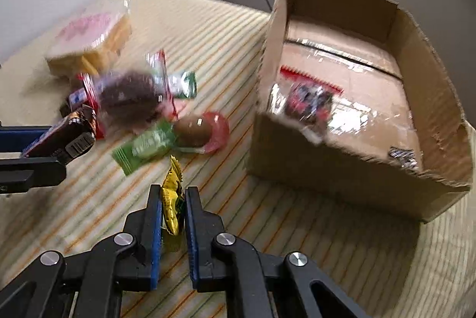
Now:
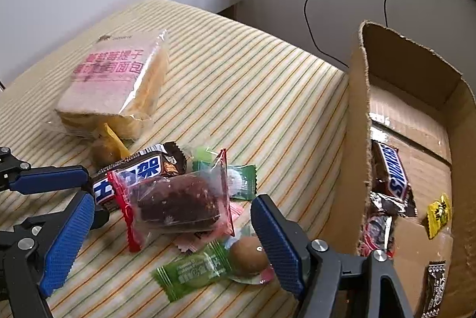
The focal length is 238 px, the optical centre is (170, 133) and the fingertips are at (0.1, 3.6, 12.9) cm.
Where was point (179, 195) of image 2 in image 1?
[128, 80]
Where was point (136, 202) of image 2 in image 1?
[99, 95]
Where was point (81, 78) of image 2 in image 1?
[65, 36]
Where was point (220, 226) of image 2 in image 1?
[167, 114]
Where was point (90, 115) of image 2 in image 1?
[70, 56]
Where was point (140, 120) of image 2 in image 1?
[109, 57]
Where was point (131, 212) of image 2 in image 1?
[96, 105]
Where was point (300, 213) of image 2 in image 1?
[236, 104]
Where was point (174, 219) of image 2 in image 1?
[124, 95]
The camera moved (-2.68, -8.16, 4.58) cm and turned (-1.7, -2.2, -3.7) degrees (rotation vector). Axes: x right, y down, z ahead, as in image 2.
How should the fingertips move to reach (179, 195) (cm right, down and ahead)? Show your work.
In image 1: (128, 80)
Lens distortion: small
Corrected for the turn = (128, 80) rotated by (1.7, 2.2, 3.7) degrees = (141, 71)
Parallax in y = 71 - 195 = -124 px
Pixels from centre = 71 - 133 = -62 px
Depth = (focal length · move down - pixels from centre · move ahead) / parallax = (238 · (-8.16) - (-62) · 4.58) / (-124) = (-1942.08 - (-283.96)) / (-124) = -1658.12 / (-124) = 13.4 cm
Right of the camera = (x - centre x) · depth / focal length = (179 - 170) · 13.4 / 238 = 0.5 cm
Down from the camera = (y - centre y) · depth / focal length = (195 - 133) · 13.4 / 238 = 3.5 cm
Offset = (right, down, depth) - fingertips = (0.5, 3.5, 13.4) - (0.1, 3.6, 12.9) = (0.4, -0.1, 0.5) cm
Between the fingers? yes
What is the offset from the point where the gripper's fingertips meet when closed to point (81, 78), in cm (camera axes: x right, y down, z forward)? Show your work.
In image 1: (65, 36)
Lens distortion: too large to triangulate
Depth ≈ 20.4 cm
Right of the camera ≈ -8.2 cm
Down from the camera ≈ -5.0 cm
Offset = (right, down, depth) - fingertips = (-8.2, -5.0, 20.4) - (0.1, 3.6, 12.9) = (-8.3, -8.6, 7.5) cm
Between the fingers? no
